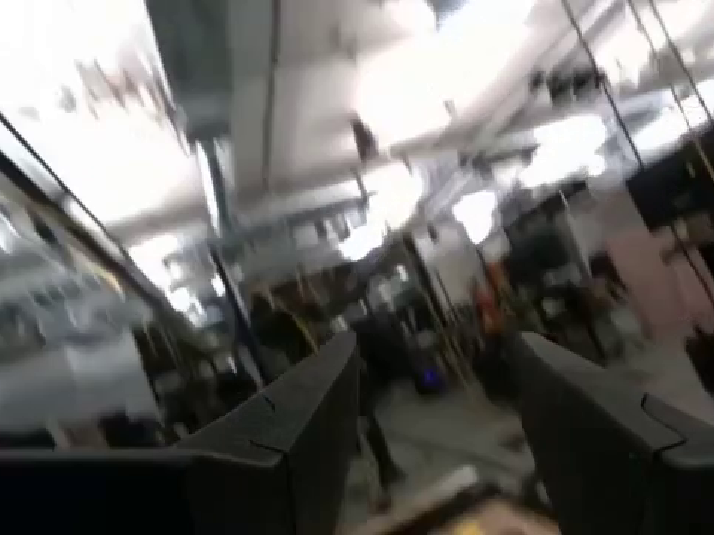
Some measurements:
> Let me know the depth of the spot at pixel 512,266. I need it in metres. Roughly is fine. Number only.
5.0
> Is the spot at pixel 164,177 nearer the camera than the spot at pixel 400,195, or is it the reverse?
spot at pixel 164,177
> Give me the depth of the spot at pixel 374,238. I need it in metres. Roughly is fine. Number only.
5.3
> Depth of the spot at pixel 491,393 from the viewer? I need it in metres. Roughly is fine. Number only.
4.9
